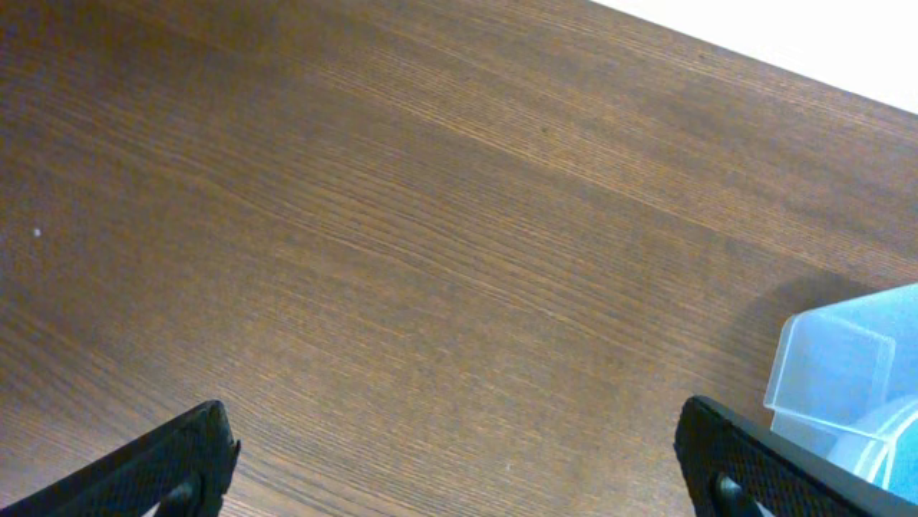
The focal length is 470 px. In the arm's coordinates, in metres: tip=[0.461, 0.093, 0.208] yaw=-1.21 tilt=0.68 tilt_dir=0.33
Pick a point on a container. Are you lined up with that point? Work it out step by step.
Container: at (842, 382)
Where the gripper would land if lowered vertically: (450, 385)
Offset right in the picture: about 0.259 m
Offset up in the picture: about 0.004 m
Picture right, in the arm's axes = (cos(yaw), sin(yaw)) = (cos(-1.21), sin(-1.21)) = (0.353, -0.936)
Picture up, in the arm's axes = (-sin(yaw), cos(yaw)) = (0.936, 0.353)
Move = offset right * picture right + offset up * picture up = 0.259 * (0.353, -0.936) + 0.004 * (0.936, 0.353) = (0.095, -0.241) m
Goal = tip + move = (0.461, 0.093) + (0.095, -0.241) = (0.556, -0.148) m
Distance to move = sqrt(0.095^2 + (-0.241)^2) = 0.259 m
Lined up (within 0.02 m)? 0.259 >= 0.02, so no
